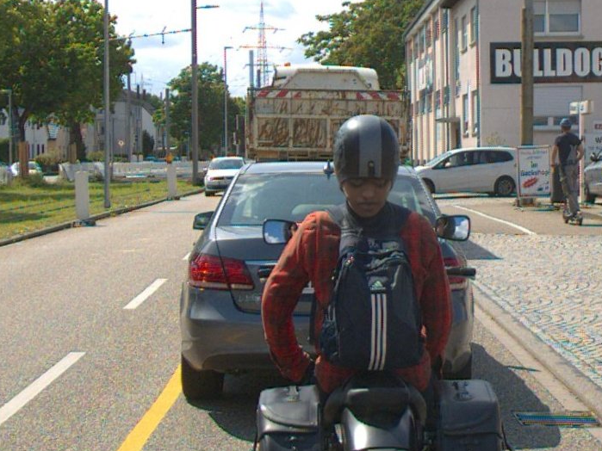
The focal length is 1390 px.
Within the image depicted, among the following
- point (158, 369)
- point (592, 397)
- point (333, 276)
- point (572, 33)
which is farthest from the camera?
point (572, 33)

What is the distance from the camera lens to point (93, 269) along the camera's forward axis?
61.7ft

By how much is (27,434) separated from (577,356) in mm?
4616

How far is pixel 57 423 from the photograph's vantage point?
8.16 meters

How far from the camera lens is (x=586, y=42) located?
49.2m

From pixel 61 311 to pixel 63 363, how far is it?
3.52 meters

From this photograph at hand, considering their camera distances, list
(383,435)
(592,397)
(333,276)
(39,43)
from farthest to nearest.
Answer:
1. (39,43)
2. (592,397)
3. (333,276)
4. (383,435)

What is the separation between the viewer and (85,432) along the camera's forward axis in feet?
26.2

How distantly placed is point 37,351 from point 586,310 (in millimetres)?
5388

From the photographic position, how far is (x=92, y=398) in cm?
897

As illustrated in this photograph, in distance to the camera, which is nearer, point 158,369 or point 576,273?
point 158,369

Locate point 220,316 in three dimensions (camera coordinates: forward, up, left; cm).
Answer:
(795, -49, 46)

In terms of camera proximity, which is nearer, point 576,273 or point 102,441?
point 102,441

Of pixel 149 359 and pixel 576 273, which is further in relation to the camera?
pixel 576 273

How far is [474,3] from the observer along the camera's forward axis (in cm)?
5102

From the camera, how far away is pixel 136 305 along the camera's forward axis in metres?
14.2

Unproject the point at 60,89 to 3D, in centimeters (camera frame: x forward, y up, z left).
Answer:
(7422, 690, 1276)

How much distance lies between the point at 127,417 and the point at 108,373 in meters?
1.85

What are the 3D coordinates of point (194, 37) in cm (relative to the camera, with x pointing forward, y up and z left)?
(6976, 899, 537)

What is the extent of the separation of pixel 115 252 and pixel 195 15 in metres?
49.0

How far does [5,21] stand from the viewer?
5754 cm

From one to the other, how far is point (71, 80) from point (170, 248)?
175ft

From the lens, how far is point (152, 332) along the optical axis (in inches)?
481
